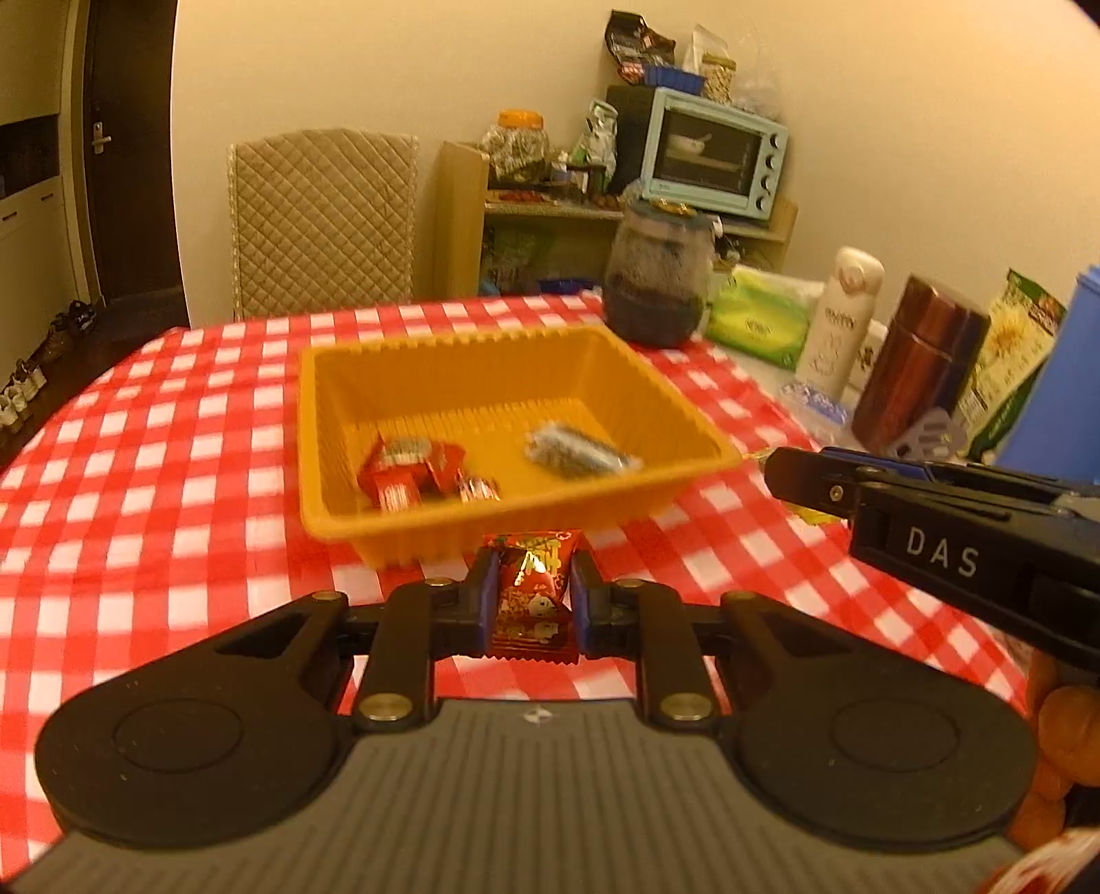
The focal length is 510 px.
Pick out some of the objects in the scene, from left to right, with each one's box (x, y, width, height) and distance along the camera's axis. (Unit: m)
1. beige quilted chair: [229, 129, 189, 191]; 1.000 m
2. yellow plastic basket: [298, 326, 442, 240]; 0.449 m
3. glass jar: [479, 109, 70, 75]; 1.092 m
4. silver wrapped snack: [526, 422, 117, 55]; 0.382 m
5. glass jar: [603, 199, 110, 149]; 0.552 m
6. glass jar: [700, 54, 36, 52]; 1.031 m
7. green tissue pack: [706, 265, 119, 105]; 0.618 m
8. white bottle: [795, 248, 88, 154]; 0.504 m
9. white bottle: [848, 319, 40, 74]; 0.566 m
10. brown metal thermos: [851, 276, 138, 177]; 0.398 m

